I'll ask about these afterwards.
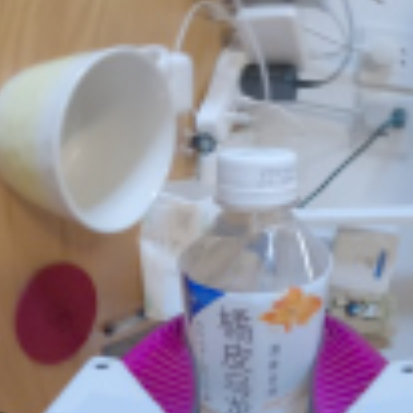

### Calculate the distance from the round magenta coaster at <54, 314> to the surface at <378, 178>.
About 16.3 inches.

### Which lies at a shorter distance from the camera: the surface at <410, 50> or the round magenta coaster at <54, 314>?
The round magenta coaster at <54, 314>.

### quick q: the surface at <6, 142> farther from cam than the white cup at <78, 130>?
No.

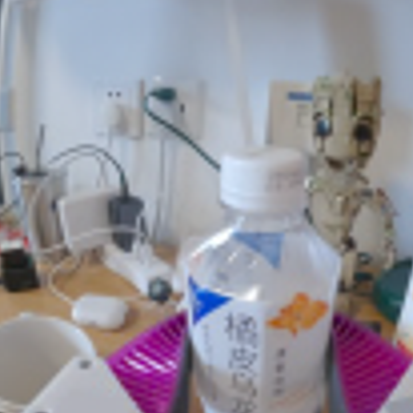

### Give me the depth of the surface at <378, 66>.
About 15.0 inches.

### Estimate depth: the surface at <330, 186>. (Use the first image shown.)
About 18.2 inches.

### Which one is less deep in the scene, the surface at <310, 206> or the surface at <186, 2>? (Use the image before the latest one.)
The surface at <186, 2>.

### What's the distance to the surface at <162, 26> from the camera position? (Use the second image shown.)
About 17.4 inches.

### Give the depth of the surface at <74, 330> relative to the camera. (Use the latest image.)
About 8.5 inches.

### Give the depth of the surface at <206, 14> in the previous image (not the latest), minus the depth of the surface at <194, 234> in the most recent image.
-6.9 inches.

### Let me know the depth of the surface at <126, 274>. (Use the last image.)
About 16.7 inches.

